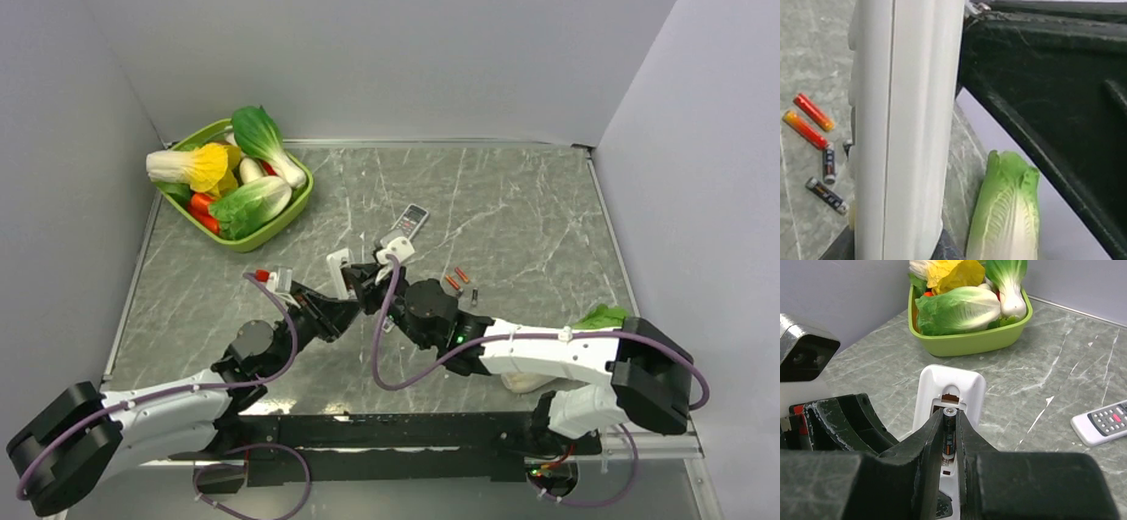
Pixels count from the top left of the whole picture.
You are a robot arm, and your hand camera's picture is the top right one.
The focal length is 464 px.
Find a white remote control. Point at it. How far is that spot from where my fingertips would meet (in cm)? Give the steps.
Where the fingertips would meet: pixel (901, 237), depth ≈ 14.9 cm
White remote control: pixel (898, 133), depth ≈ 8.8 cm
Forward = object depth - fingertip depth = 8.8 - 14.9 = -6.1 cm
Right of the fingertips ≈ 0.2 cm
Down from the fingertips ≈ -2.7 cm
Total distance = √(forward² + right² + down²) = √((-6.1)² + 0.2² + (-2.7)²) = 6.7 cm
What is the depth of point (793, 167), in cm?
38.1
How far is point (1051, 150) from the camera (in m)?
0.112
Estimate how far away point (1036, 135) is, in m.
0.110
